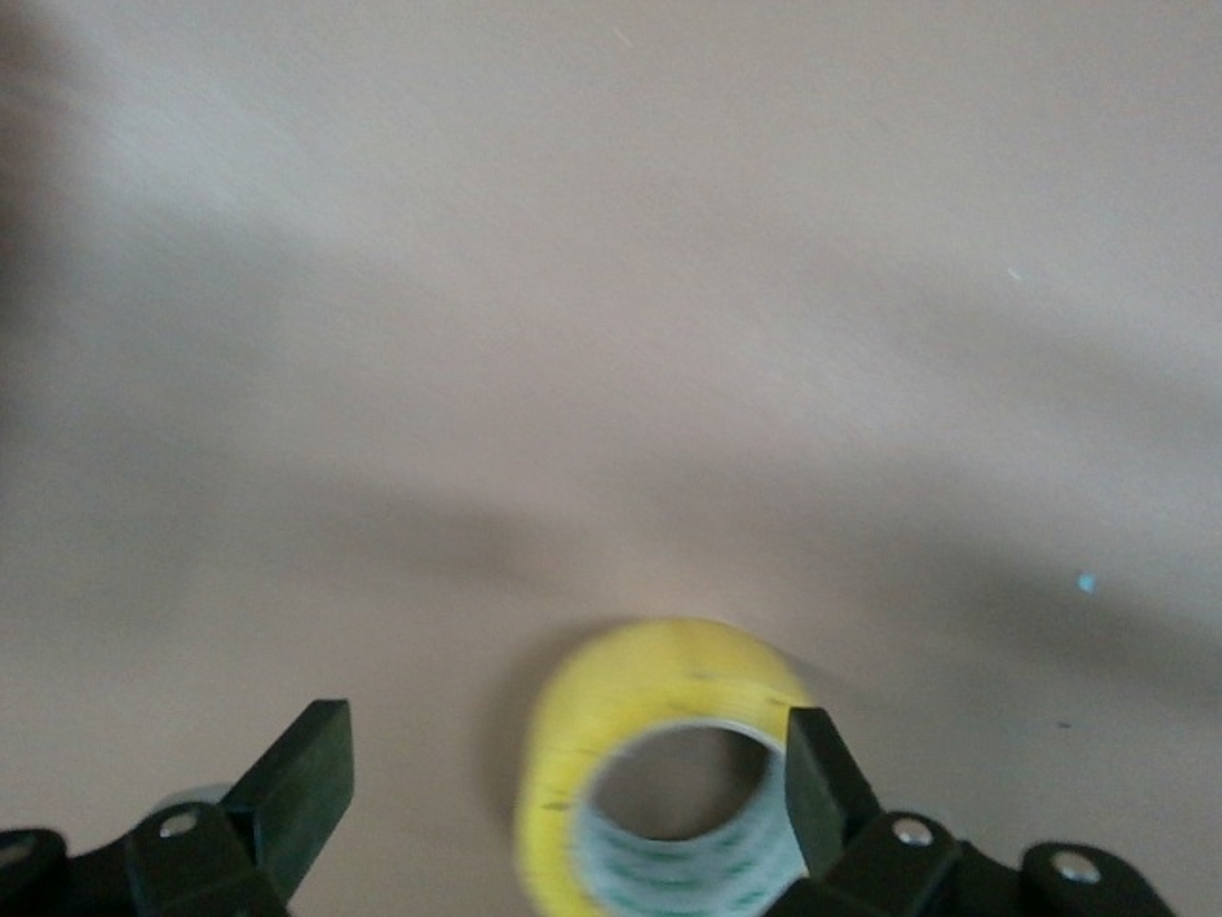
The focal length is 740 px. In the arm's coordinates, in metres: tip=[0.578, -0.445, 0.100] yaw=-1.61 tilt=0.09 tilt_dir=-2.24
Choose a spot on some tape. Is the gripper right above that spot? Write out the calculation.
Tape: pixel (646, 679)
Going straight down, the gripper lands at: (567, 598)
Error right in the image ~ 0.024 m
Error up in the image ~ -0.013 m
Image right, in the arm's axes = (cos(yaw), sin(yaw)) = (cos(-1.61), sin(-1.61)) = (-0.039, -0.999)
Image up, in the arm's axes = (-sin(yaw), cos(yaw)) = (0.999, -0.039)
Move = error right * image right + error up * image up = 0.024 * (-0.039, -0.999) + (-0.013) * (0.999, -0.039) = (-0.014, -0.023) m
New position = tip + move = (0.578, -0.445) + (-0.014, -0.023) = (0.564, -0.468) m
Length of the move = sqrt((-0.014)**2 + (-0.023)**2) = 0.027 m
Lined up (within 0.02 m)? 0.027 >= 0.02, so no
